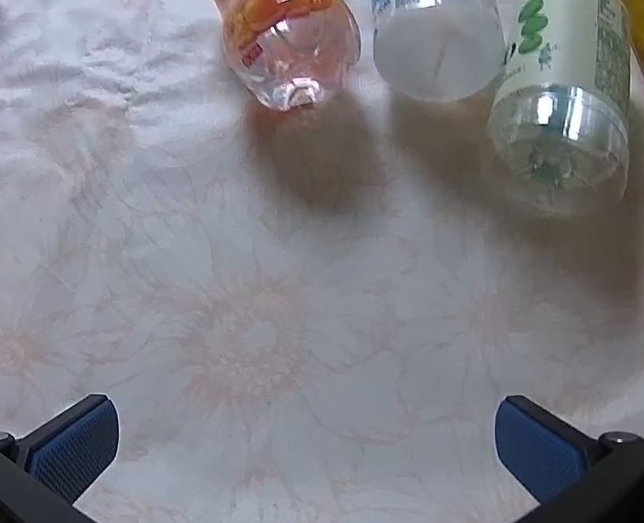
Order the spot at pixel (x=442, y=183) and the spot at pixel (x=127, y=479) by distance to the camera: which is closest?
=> Going with the spot at pixel (x=127, y=479).
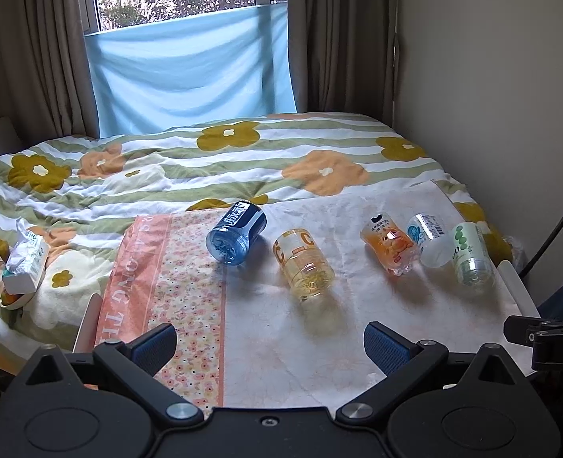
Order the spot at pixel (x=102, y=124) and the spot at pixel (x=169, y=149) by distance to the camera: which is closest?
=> Going with the spot at pixel (x=169, y=149).
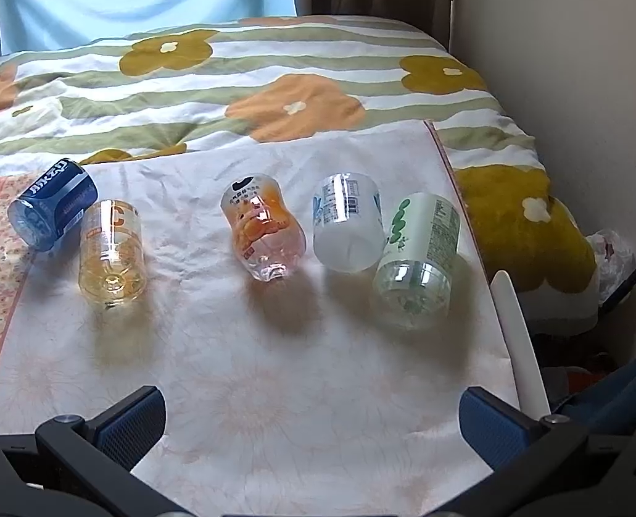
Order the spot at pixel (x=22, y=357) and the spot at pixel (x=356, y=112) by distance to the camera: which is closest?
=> Going with the spot at pixel (x=22, y=357).
